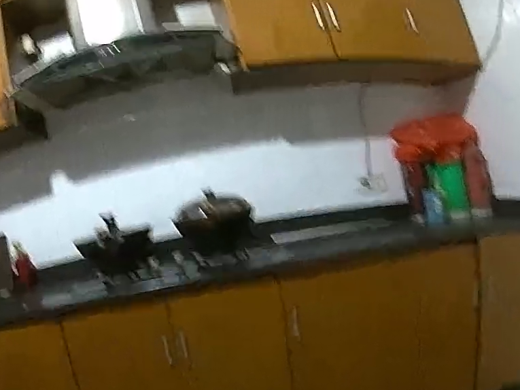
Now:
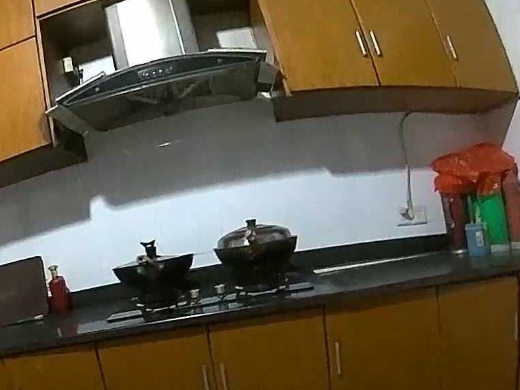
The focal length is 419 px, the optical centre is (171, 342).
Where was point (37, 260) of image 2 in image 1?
[2, 238]
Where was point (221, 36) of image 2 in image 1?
[179, 11]
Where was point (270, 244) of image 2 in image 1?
[227, 214]
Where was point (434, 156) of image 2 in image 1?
[393, 126]
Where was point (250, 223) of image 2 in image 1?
[208, 194]
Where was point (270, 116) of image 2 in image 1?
[227, 90]
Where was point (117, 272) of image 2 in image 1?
[80, 247]
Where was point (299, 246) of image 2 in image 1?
[258, 217]
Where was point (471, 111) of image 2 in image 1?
[431, 83]
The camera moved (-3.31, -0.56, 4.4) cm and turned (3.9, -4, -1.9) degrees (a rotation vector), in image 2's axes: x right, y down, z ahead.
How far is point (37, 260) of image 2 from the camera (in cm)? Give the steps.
Same point in image 1: (2, 238)
Lens distortion: too large to triangulate
Depth by eye ≈ 193.8 cm
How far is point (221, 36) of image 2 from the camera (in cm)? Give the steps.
Same point in image 1: (179, 11)
Lens distortion: too large to triangulate
Depth by eye ≈ 157.8 cm
